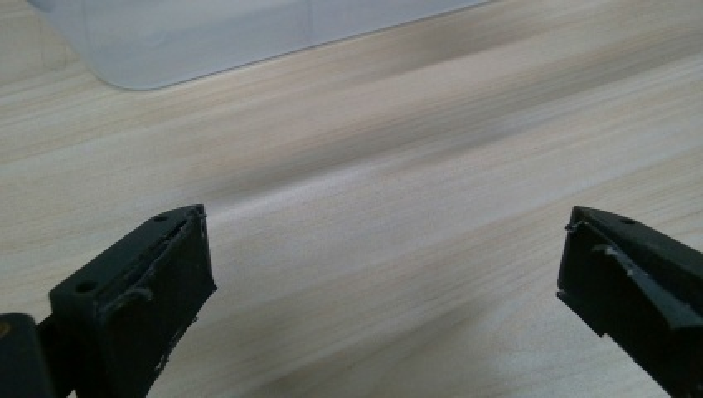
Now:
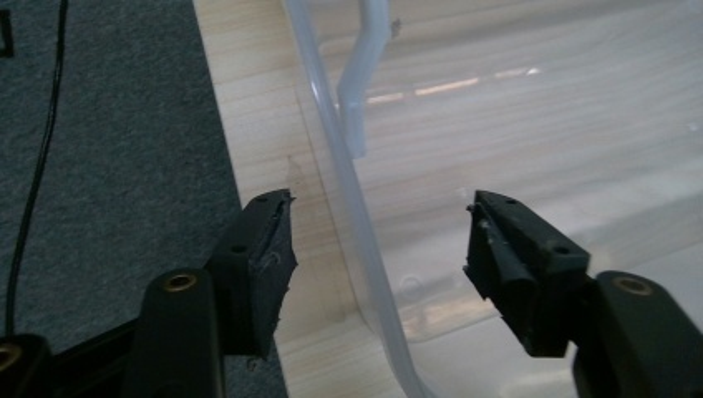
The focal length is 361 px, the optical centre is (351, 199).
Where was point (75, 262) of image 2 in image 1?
hidden
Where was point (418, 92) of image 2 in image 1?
out of view
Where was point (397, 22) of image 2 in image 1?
out of view
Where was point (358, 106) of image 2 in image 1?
out of view
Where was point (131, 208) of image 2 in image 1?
hidden
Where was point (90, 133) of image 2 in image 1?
hidden
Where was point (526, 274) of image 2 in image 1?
on the gripper
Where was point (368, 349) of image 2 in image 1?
[89, 94]
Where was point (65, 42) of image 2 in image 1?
hidden
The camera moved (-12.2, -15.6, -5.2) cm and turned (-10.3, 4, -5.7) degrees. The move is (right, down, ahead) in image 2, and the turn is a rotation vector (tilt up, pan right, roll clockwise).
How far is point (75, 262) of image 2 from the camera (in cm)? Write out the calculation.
Match in image 1: hidden, so can't triangulate
Depth ~ 72.5 cm
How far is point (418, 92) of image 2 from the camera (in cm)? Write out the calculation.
Match in image 1: out of view, so can't triangulate
Depth ~ 21.2 cm
